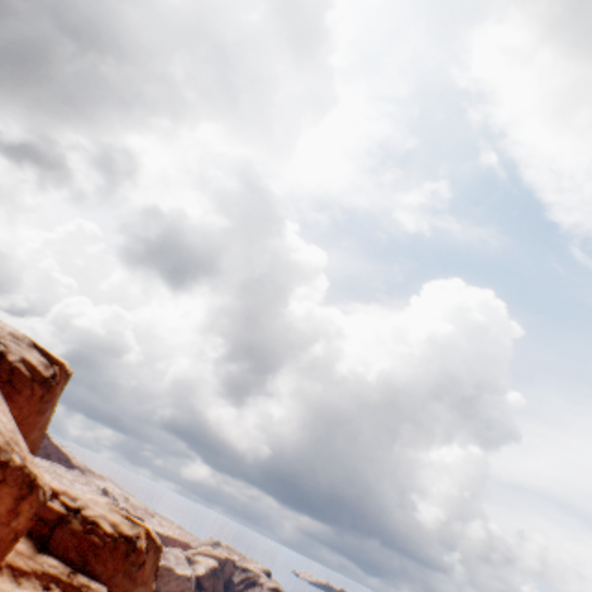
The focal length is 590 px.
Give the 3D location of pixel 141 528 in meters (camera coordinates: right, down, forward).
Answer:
(-13.50, 20.55, 54.08)

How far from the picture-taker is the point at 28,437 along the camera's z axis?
40489 millimetres

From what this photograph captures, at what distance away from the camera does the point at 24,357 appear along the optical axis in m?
39.9

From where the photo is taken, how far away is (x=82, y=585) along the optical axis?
4533cm

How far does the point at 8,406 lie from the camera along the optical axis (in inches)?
1504

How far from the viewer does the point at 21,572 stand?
4228 centimetres

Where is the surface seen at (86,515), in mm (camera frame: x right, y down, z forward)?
(-16921, 17818, 49910)

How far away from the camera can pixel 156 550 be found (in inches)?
2209

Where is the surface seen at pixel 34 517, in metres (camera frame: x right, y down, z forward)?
(-14.12, 12.00, 33.51)

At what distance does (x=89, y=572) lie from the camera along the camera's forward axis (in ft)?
156

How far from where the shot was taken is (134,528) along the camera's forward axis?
175 feet

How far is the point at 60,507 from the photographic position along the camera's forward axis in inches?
1899
